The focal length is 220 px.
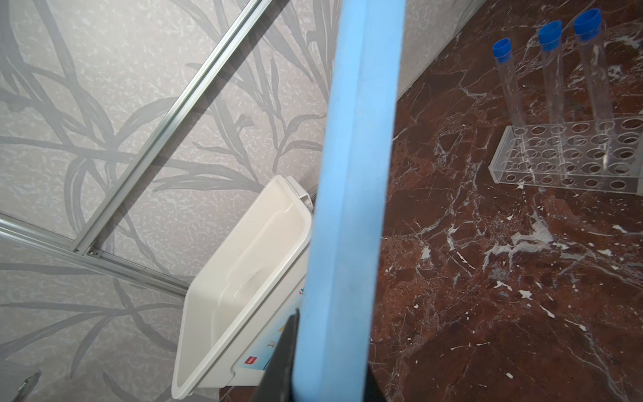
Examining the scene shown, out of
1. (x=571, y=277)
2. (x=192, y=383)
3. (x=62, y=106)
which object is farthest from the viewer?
(x=62, y=106)

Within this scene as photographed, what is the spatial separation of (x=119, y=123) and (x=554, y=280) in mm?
786

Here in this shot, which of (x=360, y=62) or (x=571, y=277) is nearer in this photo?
(x=360, y=62)

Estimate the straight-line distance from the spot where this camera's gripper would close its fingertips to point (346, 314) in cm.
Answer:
4.7

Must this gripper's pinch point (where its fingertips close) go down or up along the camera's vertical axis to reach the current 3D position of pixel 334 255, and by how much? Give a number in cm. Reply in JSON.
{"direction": "up", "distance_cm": 3.8}

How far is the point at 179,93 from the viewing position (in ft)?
1.678

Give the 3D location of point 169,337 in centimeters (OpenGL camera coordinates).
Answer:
(-40.1, -34.2, -59.9)

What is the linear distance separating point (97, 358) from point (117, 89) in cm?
53.1

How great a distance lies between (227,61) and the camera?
514 mm

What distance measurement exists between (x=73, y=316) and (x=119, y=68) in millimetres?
507

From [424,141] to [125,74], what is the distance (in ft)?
2.106

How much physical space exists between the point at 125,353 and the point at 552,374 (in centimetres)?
74.8

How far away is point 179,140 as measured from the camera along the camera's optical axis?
1.803 ft

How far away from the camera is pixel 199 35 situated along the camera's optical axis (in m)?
0.481

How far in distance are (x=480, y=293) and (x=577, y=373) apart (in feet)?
0.309

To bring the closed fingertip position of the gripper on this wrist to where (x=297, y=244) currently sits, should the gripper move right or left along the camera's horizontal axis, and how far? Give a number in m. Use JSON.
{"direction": "left", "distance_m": 0.030}

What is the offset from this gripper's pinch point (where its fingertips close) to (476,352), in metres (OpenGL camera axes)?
(0.183, -0.115, -0.169)

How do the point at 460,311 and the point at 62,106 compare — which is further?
the point at 62,106

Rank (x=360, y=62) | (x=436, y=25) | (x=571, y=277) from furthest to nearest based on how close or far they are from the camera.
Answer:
(x=436, y=25), (x=571, y=277), (x=360, y=62)

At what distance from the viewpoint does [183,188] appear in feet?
1.969

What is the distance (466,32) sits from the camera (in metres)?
0.578

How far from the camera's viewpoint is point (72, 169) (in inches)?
19.91

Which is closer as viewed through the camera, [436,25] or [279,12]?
[279,12]

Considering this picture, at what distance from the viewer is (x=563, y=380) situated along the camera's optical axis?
0.212 meters

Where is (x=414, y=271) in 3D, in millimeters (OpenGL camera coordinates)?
(150, -106, -360)

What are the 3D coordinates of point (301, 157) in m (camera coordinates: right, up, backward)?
(-0.055, 0.117, -0.668)

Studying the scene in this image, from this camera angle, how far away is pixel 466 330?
0.279 meters
